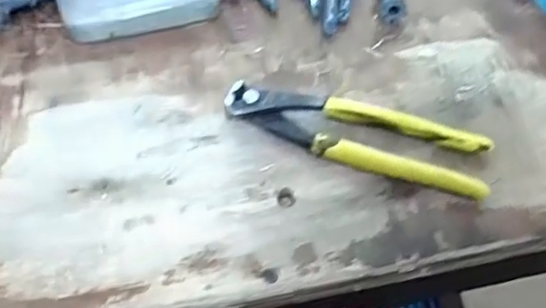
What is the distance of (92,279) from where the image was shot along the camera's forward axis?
29.6 cm

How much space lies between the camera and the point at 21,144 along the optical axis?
0.354 meters

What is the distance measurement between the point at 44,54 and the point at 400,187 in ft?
0.856

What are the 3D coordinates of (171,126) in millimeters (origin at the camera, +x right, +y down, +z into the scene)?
(-65, -18, 369)

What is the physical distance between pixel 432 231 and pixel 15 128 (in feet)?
0.856

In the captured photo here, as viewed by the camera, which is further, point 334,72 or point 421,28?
point 421,28

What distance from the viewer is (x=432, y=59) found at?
0.424 m

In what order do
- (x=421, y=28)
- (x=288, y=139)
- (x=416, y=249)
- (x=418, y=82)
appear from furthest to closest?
(x=421, y=28), (x=418, y=82), (x=288, y=139), (x=416, y=249)

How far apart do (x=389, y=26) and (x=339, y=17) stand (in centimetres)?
4.3

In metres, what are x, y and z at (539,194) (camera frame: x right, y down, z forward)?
(0.162, 0.025, 0.350)

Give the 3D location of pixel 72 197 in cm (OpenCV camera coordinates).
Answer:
(-11.4, 2.5, 33.0)

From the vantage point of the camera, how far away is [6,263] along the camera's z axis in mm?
299

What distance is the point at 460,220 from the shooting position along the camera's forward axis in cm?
33.1

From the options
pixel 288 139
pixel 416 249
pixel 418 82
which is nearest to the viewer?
pixel 416 249

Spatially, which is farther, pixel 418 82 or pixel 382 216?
pixel 418 82

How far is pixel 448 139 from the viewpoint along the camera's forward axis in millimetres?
364

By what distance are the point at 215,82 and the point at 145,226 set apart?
0.400 feet

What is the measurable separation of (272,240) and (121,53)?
0.185 m

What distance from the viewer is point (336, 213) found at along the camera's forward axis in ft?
1.085

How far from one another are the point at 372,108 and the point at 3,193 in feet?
0.747

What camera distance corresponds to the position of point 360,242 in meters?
0.318

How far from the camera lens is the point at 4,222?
12.41 inches

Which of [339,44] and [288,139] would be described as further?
[339,44]
